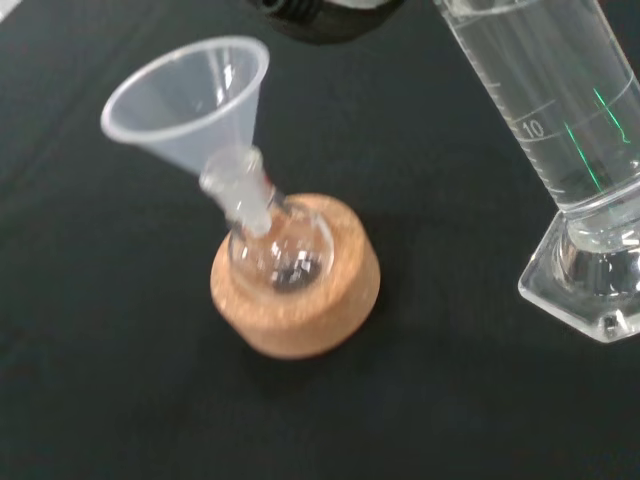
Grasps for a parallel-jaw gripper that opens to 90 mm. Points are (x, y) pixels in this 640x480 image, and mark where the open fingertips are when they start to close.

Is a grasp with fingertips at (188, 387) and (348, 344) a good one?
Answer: No

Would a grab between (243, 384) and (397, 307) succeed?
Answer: No

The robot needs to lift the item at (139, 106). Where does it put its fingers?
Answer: [[134, 219], [323, 105]]

